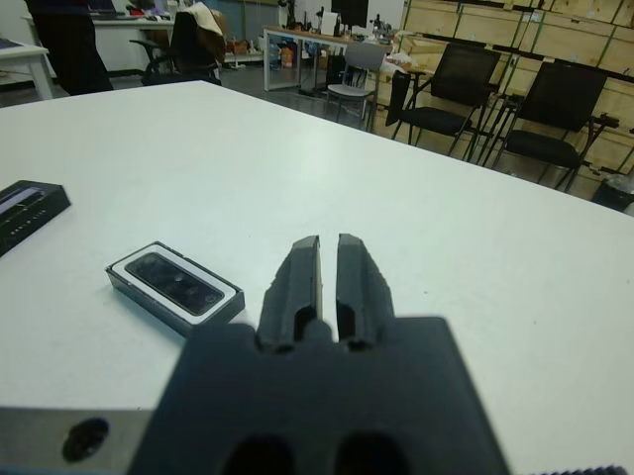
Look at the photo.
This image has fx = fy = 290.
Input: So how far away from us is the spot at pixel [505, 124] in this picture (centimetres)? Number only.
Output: 219.4
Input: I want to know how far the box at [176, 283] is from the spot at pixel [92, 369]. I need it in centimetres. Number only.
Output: 7.8
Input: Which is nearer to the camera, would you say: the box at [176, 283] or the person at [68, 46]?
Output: box
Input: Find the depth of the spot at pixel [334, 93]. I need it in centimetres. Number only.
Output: 242.2
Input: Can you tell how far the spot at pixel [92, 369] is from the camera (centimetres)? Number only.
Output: 19.8
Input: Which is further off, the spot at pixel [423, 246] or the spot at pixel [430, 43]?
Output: spot at pixel [430, 43]
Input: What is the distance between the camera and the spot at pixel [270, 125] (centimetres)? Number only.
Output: 63.5
